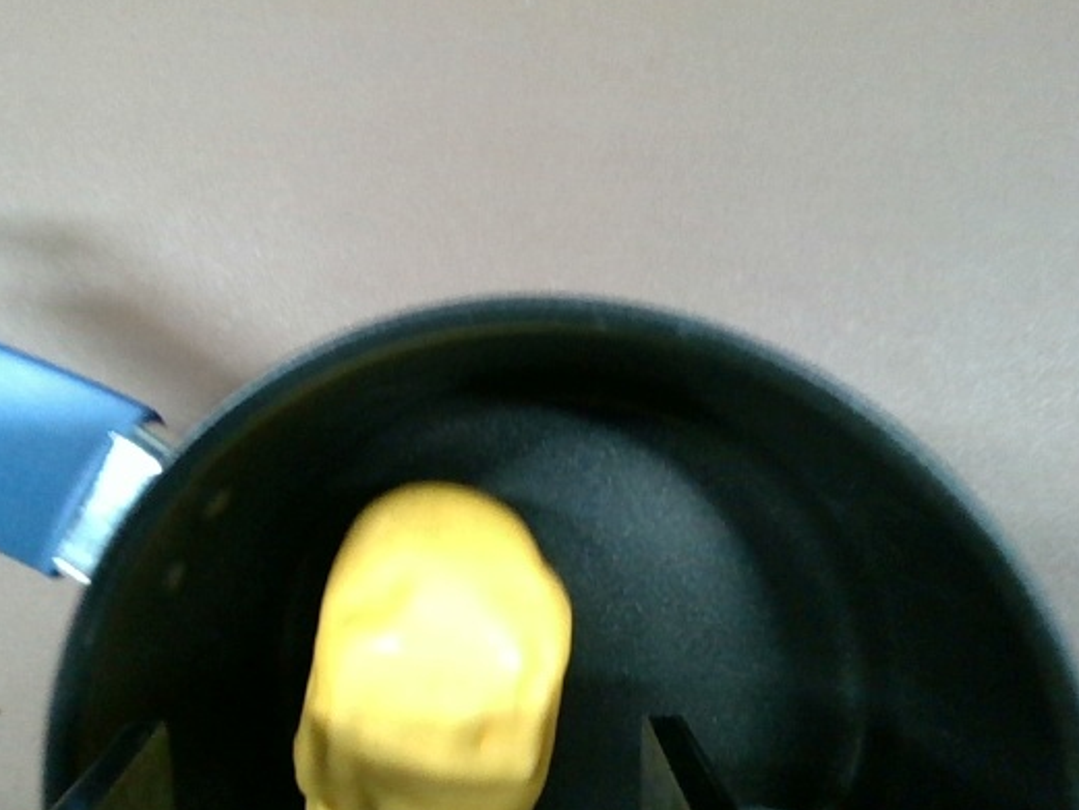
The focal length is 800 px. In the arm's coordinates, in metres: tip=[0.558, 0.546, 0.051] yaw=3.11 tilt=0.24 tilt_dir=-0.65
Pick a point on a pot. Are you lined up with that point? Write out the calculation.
Pot: pixel (783, 579)
Spot straight below the gripper: (411, 730)
Offset right in the image ≈ 0.083 m
Offset up in the image ≈ 0.026 m
Image right, in the arm's axes = (cos(yaw), sin(yaw)) = (cos(3.11), sin(3.11)) = (-1.000, 0.032)
Image up, in the arm's axes = (-sin(yaw), cos(yaw)) = (-0.032, -1.000)
Move = offset right · image right + offset up · image up = 0.083 · (-1.000, 0.032) + 0.026 · (-0.032, -1.000) = (-0.084, -0.023) m
Target = tip + move = (0.558, 0.546) + (-0.084, -0.023) = (0.474, 0.523) m
Distance to move = √((-0.084)² + (-0.023)²) = 0.087 m
Lined up (within 0.02 m)? 0.087 ≥ 0.02, so no
